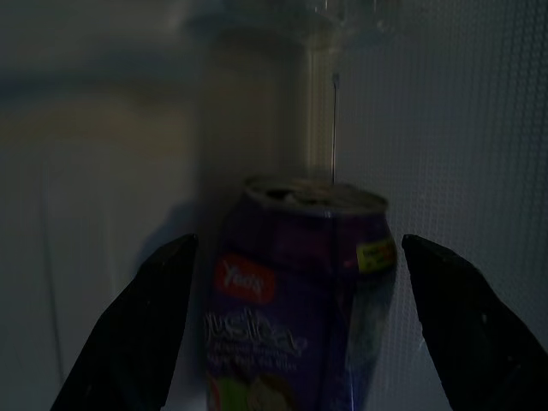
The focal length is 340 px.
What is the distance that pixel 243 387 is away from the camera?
91 mm

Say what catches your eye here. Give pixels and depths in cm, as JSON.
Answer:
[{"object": "purple drink can", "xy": [300, 292], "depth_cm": 8.5}]

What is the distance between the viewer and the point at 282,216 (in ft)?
0.300

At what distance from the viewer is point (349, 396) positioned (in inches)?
3.75

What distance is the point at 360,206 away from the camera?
0.344 ft

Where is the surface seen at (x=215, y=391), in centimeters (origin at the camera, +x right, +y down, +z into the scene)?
(-1.6, 4.9, 9.0)

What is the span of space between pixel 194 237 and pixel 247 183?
23mm

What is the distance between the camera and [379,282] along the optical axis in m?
0.096

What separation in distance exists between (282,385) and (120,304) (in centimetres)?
4.8

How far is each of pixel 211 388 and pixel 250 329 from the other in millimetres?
20

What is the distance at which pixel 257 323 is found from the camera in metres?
0.087

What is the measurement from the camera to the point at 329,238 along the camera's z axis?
0.293ft

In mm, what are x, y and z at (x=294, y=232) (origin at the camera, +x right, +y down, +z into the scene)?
(5, 7, 89)

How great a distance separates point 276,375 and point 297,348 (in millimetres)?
10

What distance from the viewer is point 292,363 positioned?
8.9cm
